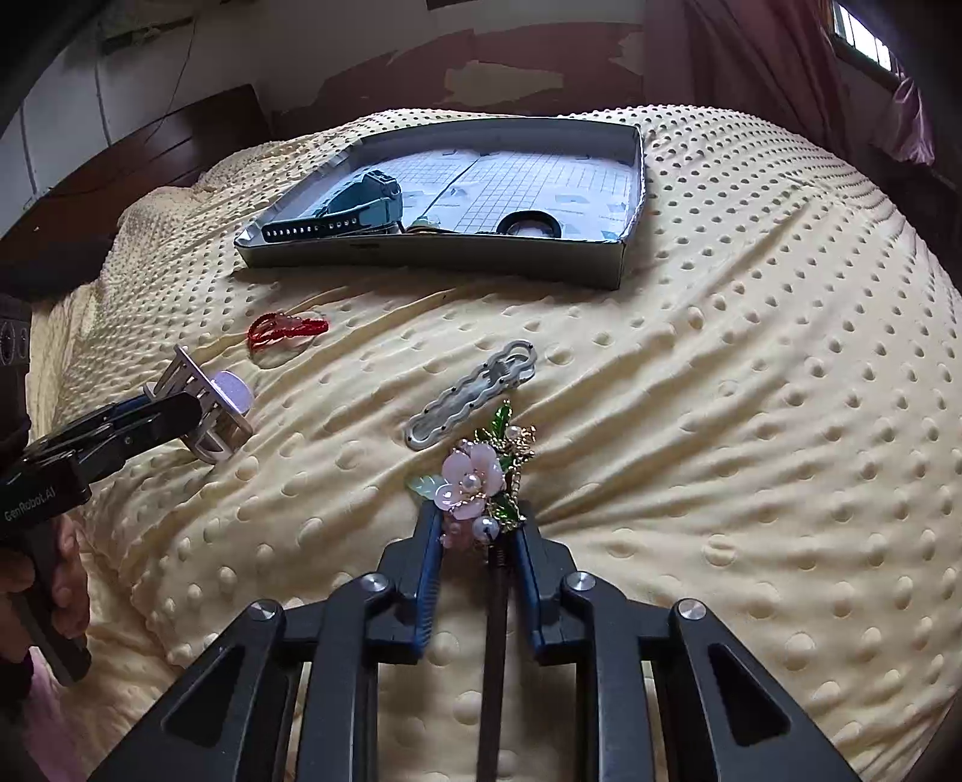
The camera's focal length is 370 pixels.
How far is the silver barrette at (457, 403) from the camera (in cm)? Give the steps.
Physical size ≈ 5.9 cm
Opposite edges: (404, 440), (535, 350)
Size in the image = √((535 − 404)² + (440 − 350)²) = 159 px
Depth = focal length × physical size / size in the image = 370 × 5.9 / 159 = 13.7 cm
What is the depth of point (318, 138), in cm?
54.4
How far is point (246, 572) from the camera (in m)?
0.11
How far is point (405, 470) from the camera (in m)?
0.12
